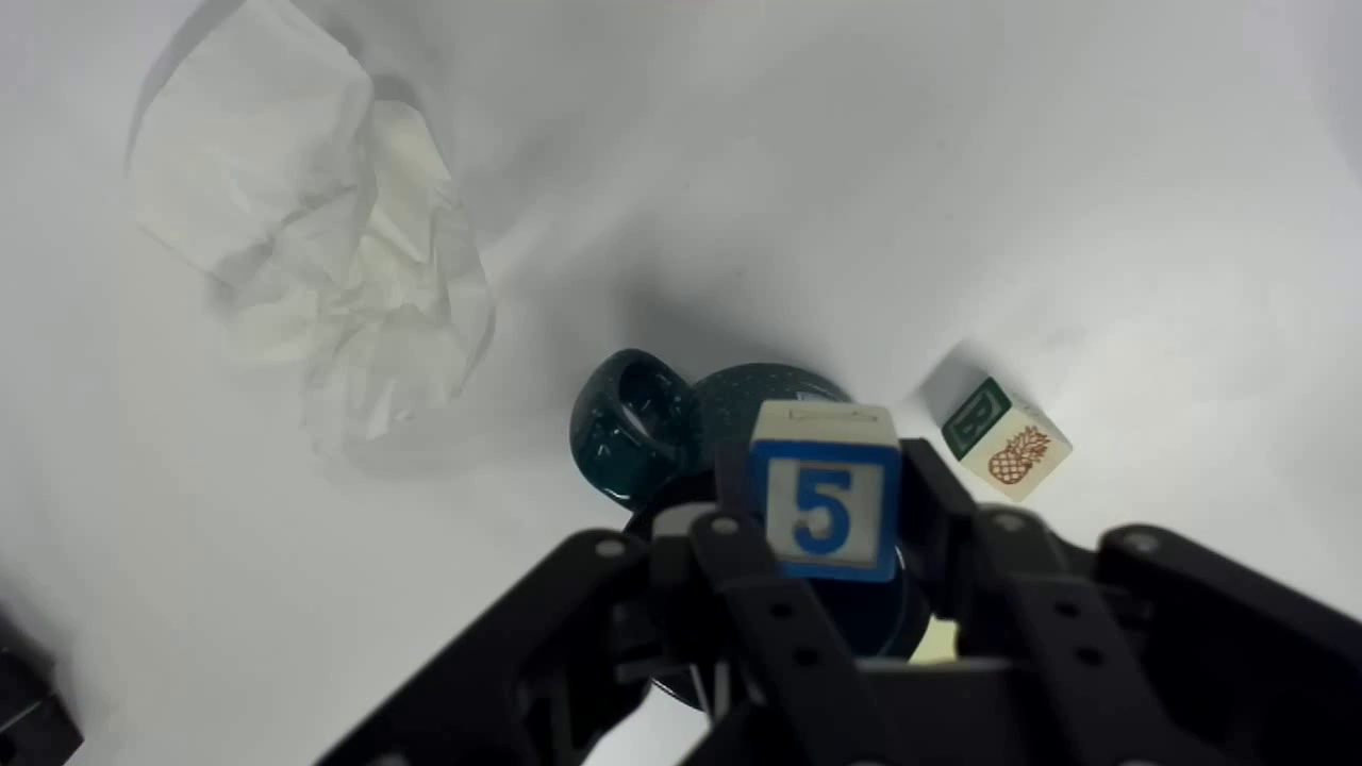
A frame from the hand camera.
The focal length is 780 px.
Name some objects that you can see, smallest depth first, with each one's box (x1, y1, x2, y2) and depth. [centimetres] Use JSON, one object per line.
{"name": "dark green mug", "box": [570, 349, 850, 512], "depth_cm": 24.8}
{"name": "crumpled white tissue", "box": [129, 0, 493, 453], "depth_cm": 26.3}
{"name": "wooden pineapple block", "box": [943, 378, 1073, 501], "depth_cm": 28.3}

